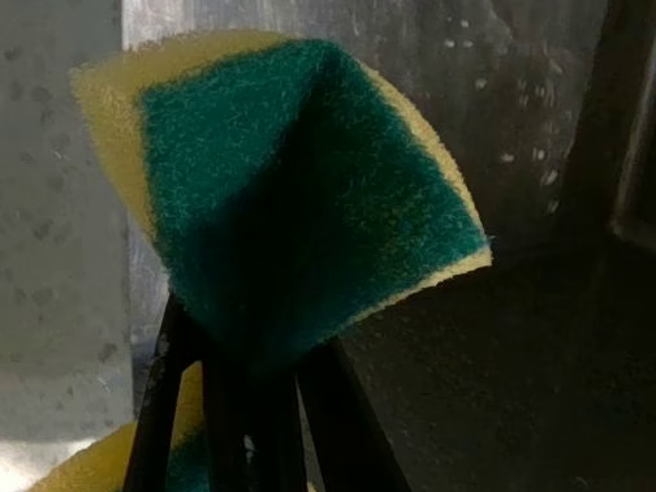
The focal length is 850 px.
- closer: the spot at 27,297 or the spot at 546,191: the spot at 27,297
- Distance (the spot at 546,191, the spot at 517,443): 22 cm
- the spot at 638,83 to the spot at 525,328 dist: 19 cm
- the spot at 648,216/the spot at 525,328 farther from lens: the spot at 648,216
